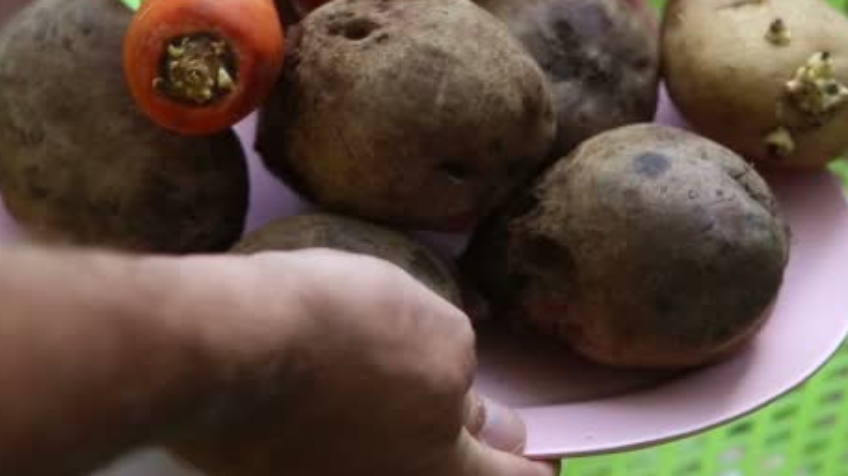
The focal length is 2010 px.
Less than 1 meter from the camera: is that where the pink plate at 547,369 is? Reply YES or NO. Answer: YES
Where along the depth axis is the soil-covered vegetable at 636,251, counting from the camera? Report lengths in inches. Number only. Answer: 23.5
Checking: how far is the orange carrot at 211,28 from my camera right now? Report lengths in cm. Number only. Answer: 60.7
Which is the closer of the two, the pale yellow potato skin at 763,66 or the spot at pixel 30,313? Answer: spot at pixel 30,313
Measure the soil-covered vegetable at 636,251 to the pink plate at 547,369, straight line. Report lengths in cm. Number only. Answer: 5.6
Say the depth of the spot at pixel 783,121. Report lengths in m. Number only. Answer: 0.664
